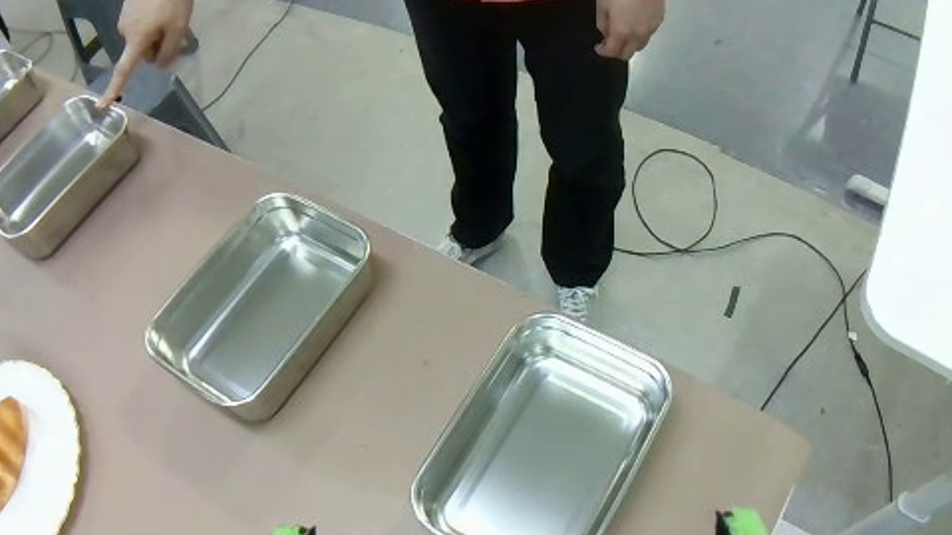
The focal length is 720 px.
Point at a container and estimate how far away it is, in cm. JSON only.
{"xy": [529, 472], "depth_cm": 53.7}
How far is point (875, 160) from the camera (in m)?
1.81
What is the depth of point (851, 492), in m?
1.38
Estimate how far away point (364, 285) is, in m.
0.60
